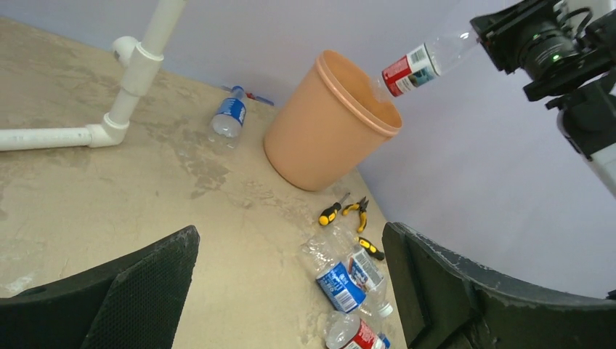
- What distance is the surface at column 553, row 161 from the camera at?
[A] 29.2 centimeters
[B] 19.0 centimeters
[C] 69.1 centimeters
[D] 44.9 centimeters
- C
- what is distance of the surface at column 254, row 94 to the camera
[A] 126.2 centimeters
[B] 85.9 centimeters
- B
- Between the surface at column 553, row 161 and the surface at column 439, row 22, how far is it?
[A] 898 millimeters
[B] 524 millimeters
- B
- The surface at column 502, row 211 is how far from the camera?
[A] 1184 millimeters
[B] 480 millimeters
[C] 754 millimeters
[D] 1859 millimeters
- C
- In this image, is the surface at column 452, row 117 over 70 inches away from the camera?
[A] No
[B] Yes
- A
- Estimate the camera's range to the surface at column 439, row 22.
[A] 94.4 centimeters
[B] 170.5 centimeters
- A
